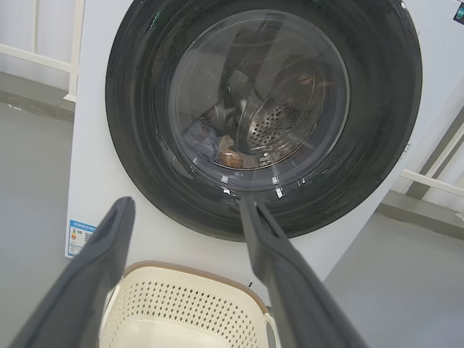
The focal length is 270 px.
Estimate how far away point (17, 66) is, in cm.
115.2
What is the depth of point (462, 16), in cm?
36.1
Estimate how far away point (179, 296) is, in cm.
52.5
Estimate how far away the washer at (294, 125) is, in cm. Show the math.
Actual size ~ 57.4 cm
Edge pixels: (75, 108), (423, 136)
Size in the image = sqrt((423 - 75)**2 + (136 - 108)**2) = 349 px
Distance from the camera = focal length * actual size / size in the image = 270 * 57.4 / 349 = 44.4 cm
